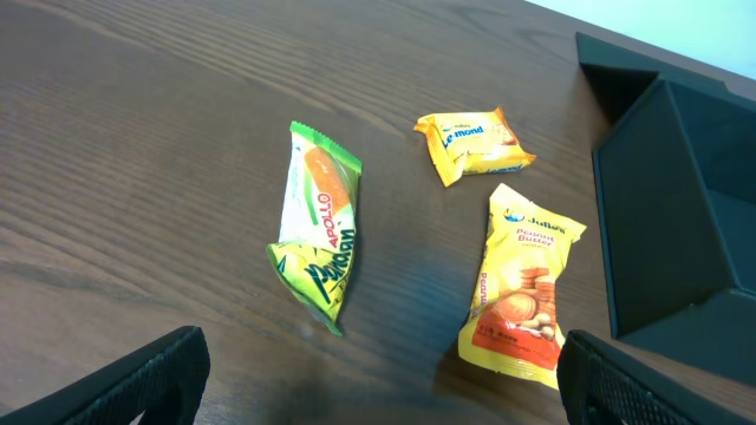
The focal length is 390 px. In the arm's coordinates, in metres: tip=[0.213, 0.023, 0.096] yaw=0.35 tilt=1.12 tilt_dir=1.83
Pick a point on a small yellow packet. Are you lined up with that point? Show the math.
Small yellow packet: pixel (311, 255)
Where the gripper would land, going straight down: (330, 420)
Gap right in the picture ≈ -0.019 m
Gap up in the picture ≈ 0.070 m
Picture right, in the arm's axes = (cos(yaw), sin(yaw)) = (cos(0.35), sin(0.35)) = (0.939, 0.343)
Picture up, in the arm's axes = (-sin(yaw), cos(yaw)) = (-0.343, 0.939)
Move = gap right × picture right + gap up × picture up = -0.019 × (0.939, 0.343) + 0.070 × (-0.343, 0.939) = (-0.042, 0.059) m
New position = tip + move = (0.213, 0.023) + (-0.042, 0.059) = (0.171, 0.082) m
Length of the move = √((-0.042)² + 0.059²) = 0.072 m
Lined up (within 0.02 m)? 0.072 ≥ 0.02, so no
